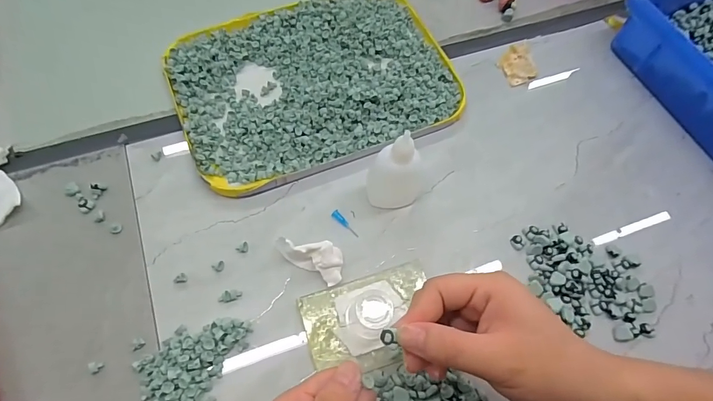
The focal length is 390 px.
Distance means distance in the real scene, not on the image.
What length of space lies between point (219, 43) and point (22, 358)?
33.0 cm

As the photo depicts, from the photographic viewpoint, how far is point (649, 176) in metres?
0.392

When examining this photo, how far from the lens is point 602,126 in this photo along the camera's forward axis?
0.415 m

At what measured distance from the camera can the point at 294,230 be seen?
342 mm

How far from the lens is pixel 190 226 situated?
33.7 cm

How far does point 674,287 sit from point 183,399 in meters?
0.400

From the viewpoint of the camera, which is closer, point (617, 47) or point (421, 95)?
point (421, 95)

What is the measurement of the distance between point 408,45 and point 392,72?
1.74 inches

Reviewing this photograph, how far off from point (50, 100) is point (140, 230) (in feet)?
0.722

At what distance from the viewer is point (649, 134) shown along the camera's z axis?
41.2 centimetres

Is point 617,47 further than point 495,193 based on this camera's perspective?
Yes

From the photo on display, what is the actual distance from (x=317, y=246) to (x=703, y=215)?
0.350m

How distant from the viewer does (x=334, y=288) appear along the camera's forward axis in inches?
12.48

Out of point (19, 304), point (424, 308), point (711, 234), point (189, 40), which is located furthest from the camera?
point (189, 40)

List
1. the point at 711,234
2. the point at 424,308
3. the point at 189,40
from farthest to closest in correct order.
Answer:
the point at 189,40
the point at 711,234
the point at 424,308

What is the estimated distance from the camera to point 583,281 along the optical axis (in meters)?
0.326

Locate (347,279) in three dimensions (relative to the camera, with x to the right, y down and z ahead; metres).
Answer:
(-0.008, 0.065, 0.322)

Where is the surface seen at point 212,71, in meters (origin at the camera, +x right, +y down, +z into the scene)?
(-0.148, -0.131, 0.403)

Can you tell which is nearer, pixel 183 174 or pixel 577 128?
pixel 183 174

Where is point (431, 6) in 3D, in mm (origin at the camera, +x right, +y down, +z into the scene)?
(88, -228, 480)

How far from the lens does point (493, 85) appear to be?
42.9 centimetres

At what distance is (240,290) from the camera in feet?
1.036

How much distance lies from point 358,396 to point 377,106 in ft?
0.867
